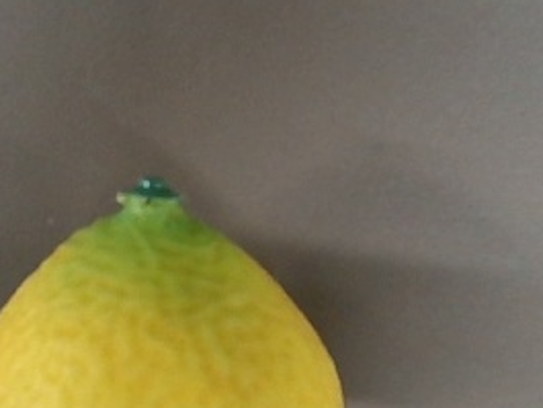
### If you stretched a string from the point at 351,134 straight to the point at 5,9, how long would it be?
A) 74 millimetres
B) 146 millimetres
A)

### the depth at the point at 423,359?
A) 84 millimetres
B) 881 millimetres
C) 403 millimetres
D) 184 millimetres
D)

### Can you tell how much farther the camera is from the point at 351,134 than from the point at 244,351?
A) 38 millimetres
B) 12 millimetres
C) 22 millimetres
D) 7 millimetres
A)

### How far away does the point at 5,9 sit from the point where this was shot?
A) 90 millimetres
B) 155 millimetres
B)

